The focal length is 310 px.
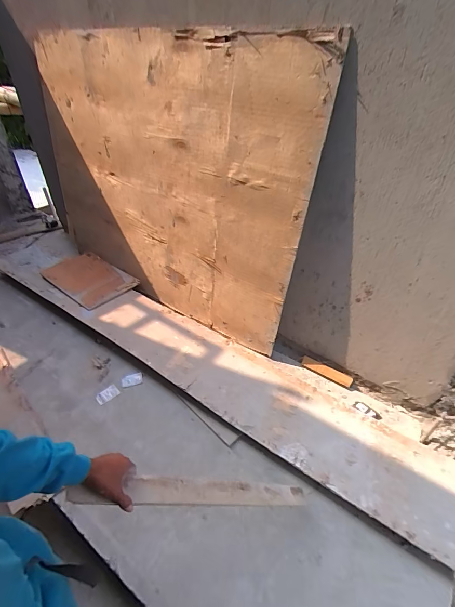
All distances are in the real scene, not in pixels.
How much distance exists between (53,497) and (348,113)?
1.487 meters

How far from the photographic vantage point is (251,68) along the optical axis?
3.098 feet

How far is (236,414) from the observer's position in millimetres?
1162

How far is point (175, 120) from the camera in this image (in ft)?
3.730

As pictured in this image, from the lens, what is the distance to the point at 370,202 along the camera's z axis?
96.6 centimetres

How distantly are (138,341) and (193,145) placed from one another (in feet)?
2.769

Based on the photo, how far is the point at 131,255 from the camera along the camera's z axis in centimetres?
165.9

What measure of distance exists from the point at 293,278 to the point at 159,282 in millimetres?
742

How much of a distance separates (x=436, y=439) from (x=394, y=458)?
22.5 centimetres

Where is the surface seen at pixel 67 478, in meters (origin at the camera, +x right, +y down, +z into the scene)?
(-0.267, 0.292, 0.514)

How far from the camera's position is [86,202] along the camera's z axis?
1675 mm

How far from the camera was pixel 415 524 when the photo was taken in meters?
0.902

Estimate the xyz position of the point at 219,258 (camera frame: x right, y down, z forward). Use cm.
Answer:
(-3.3, -19.9, 134.2)

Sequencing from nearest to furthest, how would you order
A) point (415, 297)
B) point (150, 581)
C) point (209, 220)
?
point (150, 581) < point (415, 297) < point (209, 220)

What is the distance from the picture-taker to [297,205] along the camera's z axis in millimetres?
1044

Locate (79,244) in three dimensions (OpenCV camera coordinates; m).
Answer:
(-0.892, -0.356, 1.853)

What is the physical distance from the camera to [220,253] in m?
1.325

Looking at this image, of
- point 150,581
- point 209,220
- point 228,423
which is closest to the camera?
point 150,581

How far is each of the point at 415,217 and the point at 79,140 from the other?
145.9 cm

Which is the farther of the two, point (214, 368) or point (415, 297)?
point (214, 368)

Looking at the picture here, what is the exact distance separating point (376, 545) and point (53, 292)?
66.31 inches

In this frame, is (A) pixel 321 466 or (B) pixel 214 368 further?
(B) pixel 214 368

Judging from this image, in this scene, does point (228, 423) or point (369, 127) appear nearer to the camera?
point (369, 127)
